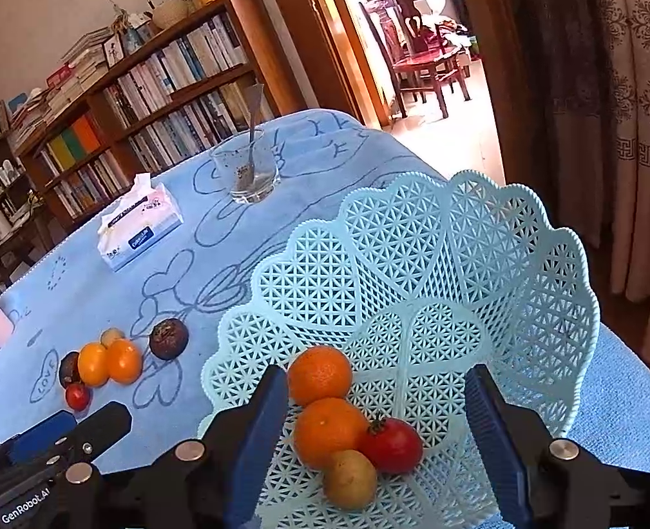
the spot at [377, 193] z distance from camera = 25.3 cm.
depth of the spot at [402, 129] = 256.7 cm.
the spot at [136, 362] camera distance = 31.6 cm.
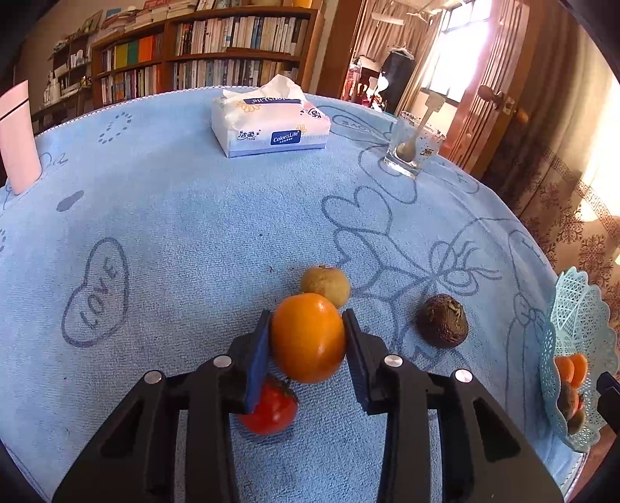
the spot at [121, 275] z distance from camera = 12.0 cm.
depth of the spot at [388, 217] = 21.0 cm.
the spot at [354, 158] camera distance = 27.5 cm.
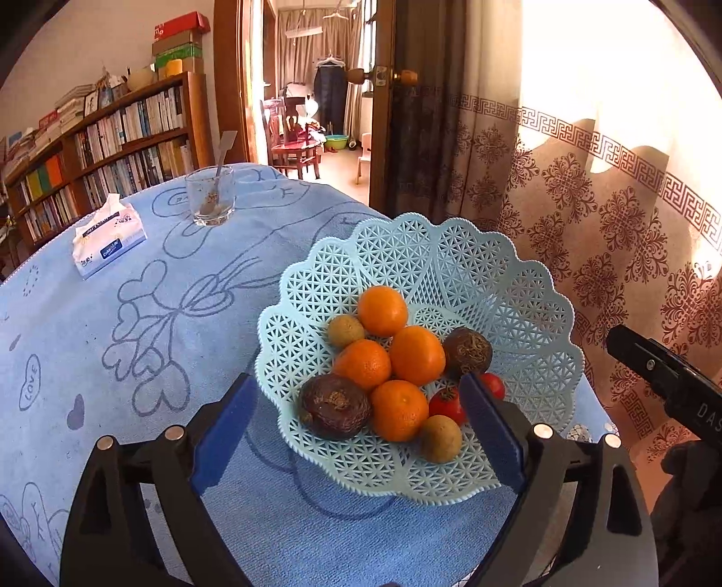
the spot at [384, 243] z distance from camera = 23.6 cm.
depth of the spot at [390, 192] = 105.6 cm.
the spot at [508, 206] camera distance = 57.6 cm.
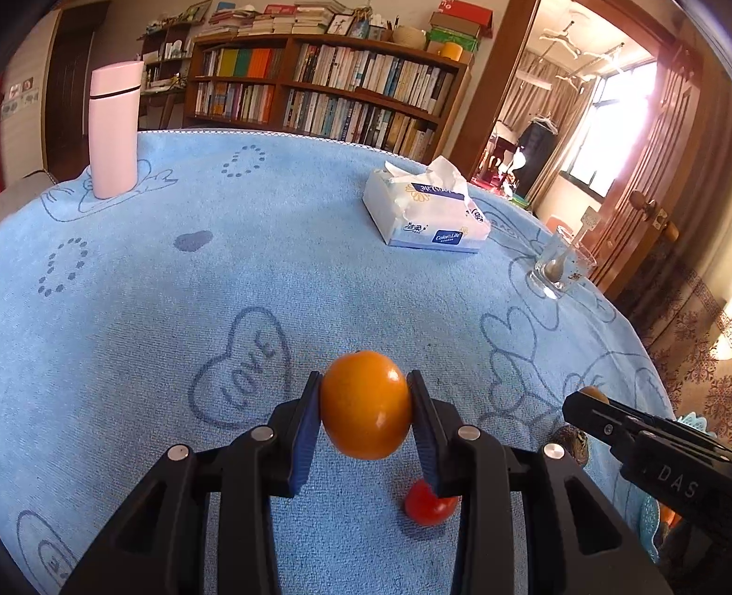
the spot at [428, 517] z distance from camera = 10.4 cm.
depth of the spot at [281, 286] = 19.8 cm.
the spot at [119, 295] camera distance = 14.4 cm.
